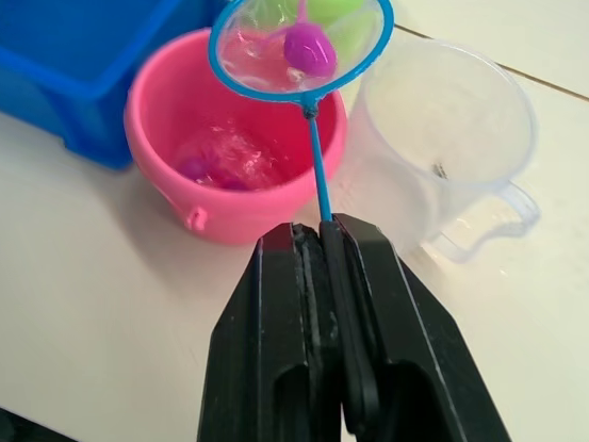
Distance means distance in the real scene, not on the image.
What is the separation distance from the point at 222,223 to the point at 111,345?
0.10 metres

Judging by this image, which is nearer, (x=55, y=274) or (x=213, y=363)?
(x=213, y=363)

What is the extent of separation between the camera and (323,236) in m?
0.08

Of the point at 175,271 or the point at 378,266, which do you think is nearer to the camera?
the point at 378,266

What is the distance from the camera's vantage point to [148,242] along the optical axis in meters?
0.26

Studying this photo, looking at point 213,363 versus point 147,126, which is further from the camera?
point 147,126

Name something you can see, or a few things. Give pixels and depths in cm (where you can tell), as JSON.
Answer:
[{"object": "magenta toy fish", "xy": [308, 50], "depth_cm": 17.2}, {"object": "clear cup", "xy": [446, 138]}, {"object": "pink bucket", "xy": [234, 161], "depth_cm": 26.0}]

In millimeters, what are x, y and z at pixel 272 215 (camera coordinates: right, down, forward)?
(-11, -3, 199)

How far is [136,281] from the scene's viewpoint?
25.3 centimetres

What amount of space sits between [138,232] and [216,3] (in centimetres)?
17.3

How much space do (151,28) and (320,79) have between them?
11.1 cm

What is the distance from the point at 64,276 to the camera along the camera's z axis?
0.25 m

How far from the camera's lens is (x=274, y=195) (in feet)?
0.62

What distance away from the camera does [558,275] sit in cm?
29.4

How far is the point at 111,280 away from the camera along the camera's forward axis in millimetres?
251

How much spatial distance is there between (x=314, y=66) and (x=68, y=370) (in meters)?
0.21

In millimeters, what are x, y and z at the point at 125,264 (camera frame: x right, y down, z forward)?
(-105, 27, 256)

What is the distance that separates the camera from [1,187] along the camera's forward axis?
0.860 feet
